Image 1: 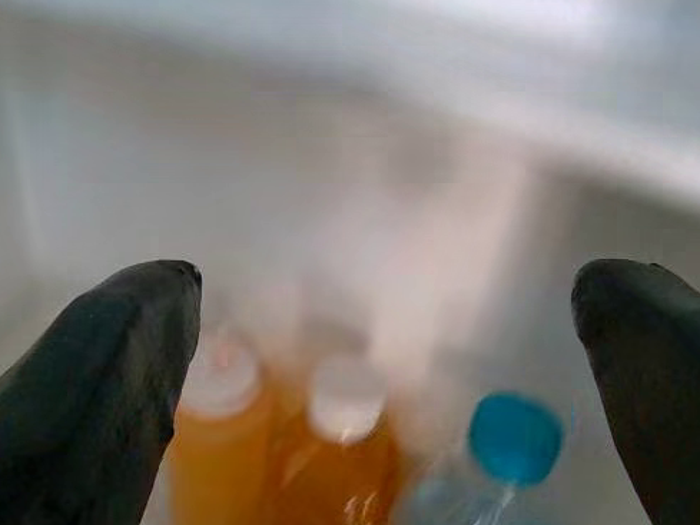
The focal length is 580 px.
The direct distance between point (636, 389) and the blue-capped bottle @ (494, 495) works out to 108 mm.
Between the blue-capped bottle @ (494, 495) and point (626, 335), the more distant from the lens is the blue-capped bottle @ (494, 495).
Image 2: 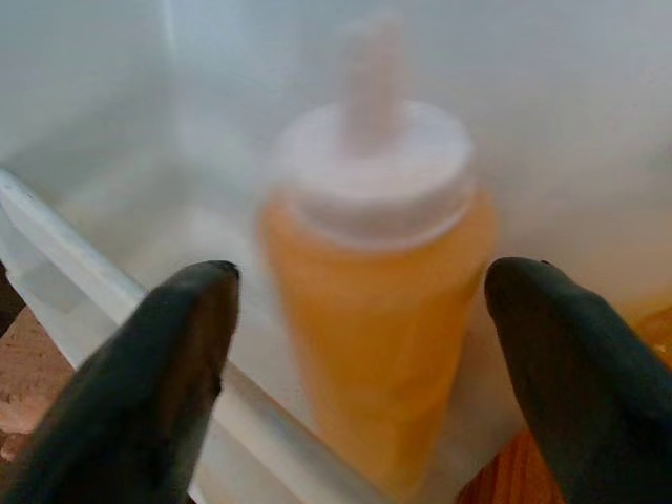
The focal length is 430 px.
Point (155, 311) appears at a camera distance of 70 mm.
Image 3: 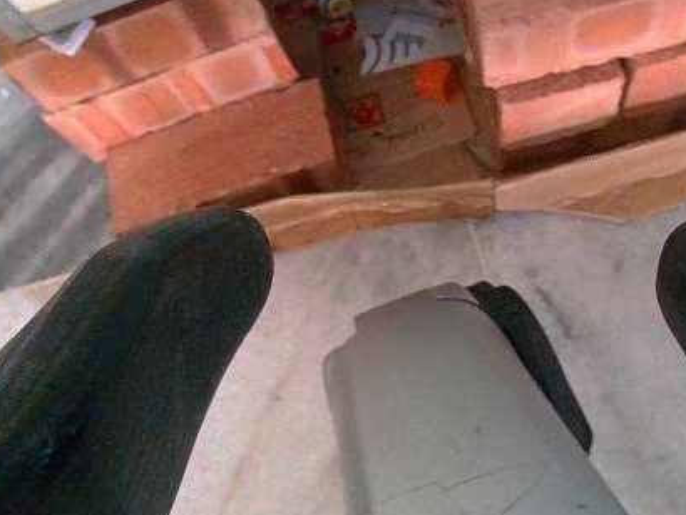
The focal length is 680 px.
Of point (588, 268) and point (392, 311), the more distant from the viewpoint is point (588, 268).
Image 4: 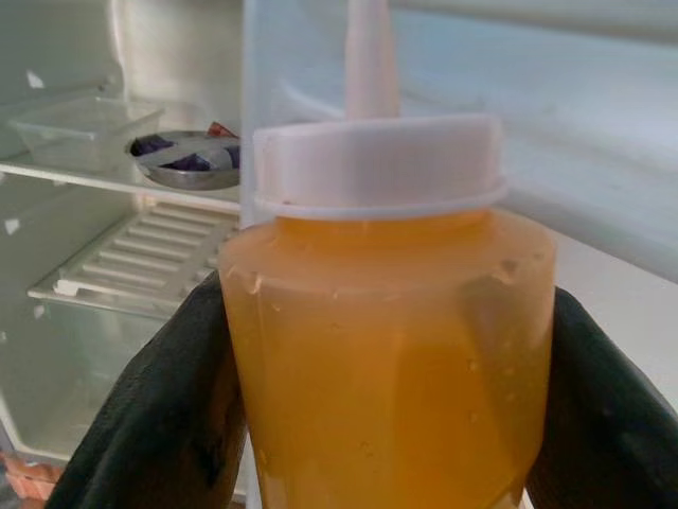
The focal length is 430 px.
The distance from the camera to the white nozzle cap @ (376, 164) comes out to 57 mm.
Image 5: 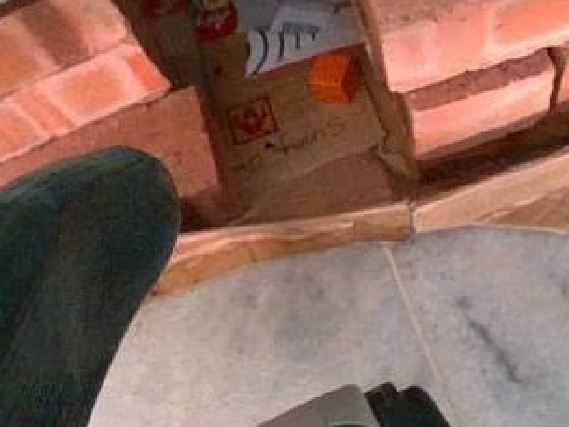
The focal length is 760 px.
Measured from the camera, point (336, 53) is 599 mm away.
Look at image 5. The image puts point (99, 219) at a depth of 83 mm.
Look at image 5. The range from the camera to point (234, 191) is 562 mm.
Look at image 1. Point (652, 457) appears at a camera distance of 78 mm.
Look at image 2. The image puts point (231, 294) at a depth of 90 mm.
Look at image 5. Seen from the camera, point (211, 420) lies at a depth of 517 mm.
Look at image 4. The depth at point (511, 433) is 63 mm.
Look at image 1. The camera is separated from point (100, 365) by 64 mm.
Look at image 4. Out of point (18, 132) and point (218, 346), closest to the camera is point (218, 346).
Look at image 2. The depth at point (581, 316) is 70 mm.
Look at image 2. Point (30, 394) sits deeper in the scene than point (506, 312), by 200 mm.
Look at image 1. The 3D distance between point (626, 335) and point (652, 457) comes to 17 mm.
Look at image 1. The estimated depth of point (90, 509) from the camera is 61 mm.
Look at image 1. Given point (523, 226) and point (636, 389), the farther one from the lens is point (523, 226).
